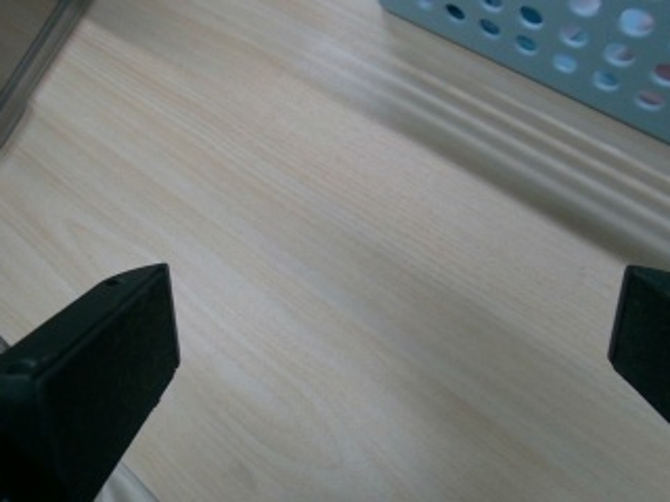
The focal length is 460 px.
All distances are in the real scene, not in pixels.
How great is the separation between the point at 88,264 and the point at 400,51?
17.8 cm

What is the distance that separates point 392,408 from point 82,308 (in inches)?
5.04

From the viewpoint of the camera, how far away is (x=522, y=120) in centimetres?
17.8

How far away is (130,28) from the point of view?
0.809 feet

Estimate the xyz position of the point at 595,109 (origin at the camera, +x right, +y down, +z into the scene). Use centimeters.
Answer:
(10.1, -5.5, 17.0)

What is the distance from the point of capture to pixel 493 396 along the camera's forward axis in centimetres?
16.2

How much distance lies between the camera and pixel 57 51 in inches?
10.19

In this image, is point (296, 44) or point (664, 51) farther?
point (296, 44)

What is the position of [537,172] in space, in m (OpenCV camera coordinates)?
(0.078, -0.030, 0.172)

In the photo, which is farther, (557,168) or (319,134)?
(319,134)

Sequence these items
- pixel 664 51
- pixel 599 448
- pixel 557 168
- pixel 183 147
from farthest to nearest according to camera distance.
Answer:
pixel 183 147 → pixel 557 168 → pixel 599 448 → pixel 664 51

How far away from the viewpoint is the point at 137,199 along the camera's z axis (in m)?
0.224

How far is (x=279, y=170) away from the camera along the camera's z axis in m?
0.205

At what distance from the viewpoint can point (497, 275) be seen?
17.0 cm

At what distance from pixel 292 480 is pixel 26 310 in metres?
0.157

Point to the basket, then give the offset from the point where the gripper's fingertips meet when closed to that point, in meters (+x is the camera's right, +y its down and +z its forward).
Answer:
(643,72), offset (0.082, -0.062, 0.023)

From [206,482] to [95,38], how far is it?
235mm

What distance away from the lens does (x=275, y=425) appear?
0.601 feet
